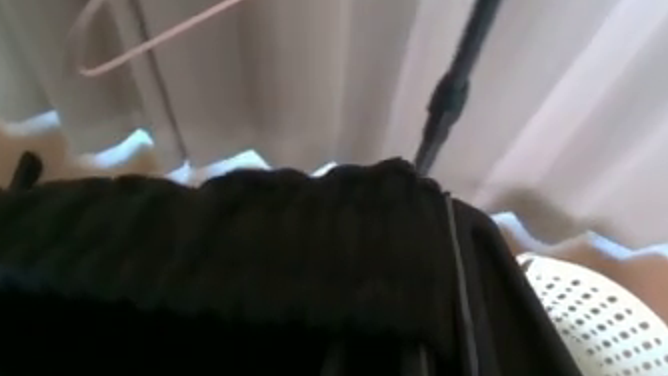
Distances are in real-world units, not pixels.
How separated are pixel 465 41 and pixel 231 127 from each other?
33.09 inches

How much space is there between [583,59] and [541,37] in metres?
0.070

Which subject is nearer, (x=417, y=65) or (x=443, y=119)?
(x=443, y=119)

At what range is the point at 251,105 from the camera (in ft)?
4.094

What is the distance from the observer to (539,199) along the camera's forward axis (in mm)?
1311

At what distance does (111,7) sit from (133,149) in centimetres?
55.5

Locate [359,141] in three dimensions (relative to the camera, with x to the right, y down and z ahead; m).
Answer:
(0.051, -0.089, 1.269)

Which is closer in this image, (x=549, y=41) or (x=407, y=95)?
(x=549, y=41)

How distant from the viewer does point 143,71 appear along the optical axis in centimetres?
110.3

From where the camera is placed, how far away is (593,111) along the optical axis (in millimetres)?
1007

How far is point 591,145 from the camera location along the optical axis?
1.110 meters

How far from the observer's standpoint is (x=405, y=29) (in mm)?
932

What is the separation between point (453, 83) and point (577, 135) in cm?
58.1

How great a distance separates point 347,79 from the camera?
1139 mm

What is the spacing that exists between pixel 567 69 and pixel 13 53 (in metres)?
0.957

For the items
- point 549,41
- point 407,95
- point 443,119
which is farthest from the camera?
point 407,95

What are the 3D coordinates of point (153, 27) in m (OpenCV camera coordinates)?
(-0.268, -0.239, 1.027)

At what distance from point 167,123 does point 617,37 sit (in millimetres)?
798

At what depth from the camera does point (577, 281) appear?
1109mm

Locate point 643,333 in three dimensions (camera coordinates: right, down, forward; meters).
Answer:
(0.547, 0.255, 1.099)

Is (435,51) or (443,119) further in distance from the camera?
(435,51)

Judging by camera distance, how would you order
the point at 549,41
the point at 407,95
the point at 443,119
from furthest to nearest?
the point at 407,95 → the point at 549,41 → the point at 443,119

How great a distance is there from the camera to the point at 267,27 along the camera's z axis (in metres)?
0.999
